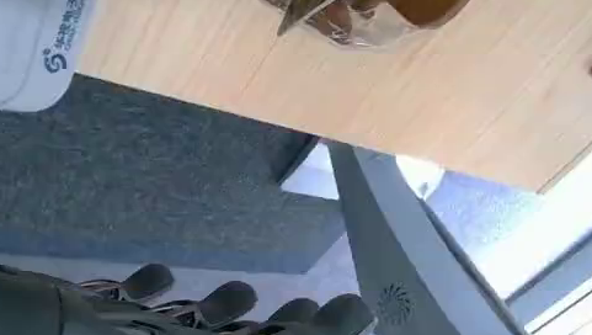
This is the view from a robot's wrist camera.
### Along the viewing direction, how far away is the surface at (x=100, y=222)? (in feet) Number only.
4.7

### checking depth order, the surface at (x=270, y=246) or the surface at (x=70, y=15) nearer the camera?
surface at (x=70, y=15)

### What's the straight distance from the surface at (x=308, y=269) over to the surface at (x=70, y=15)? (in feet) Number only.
6.4

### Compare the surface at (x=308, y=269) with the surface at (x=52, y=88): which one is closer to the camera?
surface at (x=52, y=88)

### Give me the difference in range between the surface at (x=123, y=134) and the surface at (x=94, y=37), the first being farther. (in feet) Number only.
3.3

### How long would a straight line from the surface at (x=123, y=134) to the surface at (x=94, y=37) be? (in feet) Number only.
3.5

